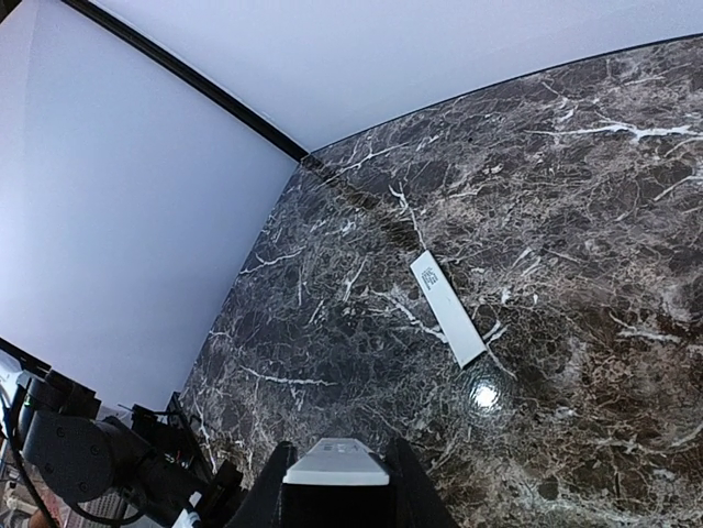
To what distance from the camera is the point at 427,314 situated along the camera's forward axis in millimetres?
376

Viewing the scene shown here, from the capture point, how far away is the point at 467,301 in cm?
34.5

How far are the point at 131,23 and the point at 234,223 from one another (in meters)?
0.61

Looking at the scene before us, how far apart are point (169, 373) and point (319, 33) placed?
82.6cm

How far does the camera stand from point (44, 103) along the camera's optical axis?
2.135 ft

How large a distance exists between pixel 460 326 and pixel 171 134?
828 millimetres

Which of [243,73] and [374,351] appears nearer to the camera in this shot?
[374,351]

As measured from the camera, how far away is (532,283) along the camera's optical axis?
0.30 metres

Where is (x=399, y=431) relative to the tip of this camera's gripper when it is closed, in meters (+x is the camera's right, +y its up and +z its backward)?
(0.054, -0.103, -0.232)

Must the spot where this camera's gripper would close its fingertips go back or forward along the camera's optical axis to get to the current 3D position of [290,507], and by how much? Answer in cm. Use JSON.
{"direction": "back", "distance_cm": 2.9}

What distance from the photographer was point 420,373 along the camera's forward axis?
1.131ft

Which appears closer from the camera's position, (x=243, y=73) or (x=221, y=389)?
(x=221, y=389)

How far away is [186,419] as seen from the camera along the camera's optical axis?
72.5 cm

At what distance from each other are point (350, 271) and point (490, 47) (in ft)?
1.26

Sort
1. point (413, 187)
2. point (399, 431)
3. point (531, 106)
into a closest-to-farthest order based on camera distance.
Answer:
point (399, 431) < point (531, 106) < point (413, 187)

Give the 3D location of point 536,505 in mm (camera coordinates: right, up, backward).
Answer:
(135, -165, -199)

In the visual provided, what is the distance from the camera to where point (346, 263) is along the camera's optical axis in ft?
1.79

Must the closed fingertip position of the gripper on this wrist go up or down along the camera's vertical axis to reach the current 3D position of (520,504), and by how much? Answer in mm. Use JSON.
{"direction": "down", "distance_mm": 116}

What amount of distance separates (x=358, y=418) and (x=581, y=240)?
0.28 metres

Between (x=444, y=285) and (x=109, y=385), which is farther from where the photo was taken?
(x=109, y=385)

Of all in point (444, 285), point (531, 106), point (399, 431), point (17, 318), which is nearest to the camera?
point (399, 431)

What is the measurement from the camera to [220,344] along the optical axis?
2.525 feet

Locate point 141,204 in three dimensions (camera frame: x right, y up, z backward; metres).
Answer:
(-0.477, 0.145, -0.806)

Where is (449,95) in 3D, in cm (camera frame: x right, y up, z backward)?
(18.2, 28.5, -57.2)

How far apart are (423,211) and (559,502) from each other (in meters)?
0.36

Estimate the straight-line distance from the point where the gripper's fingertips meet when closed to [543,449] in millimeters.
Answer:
207

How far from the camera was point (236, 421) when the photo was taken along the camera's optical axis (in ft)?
1.83
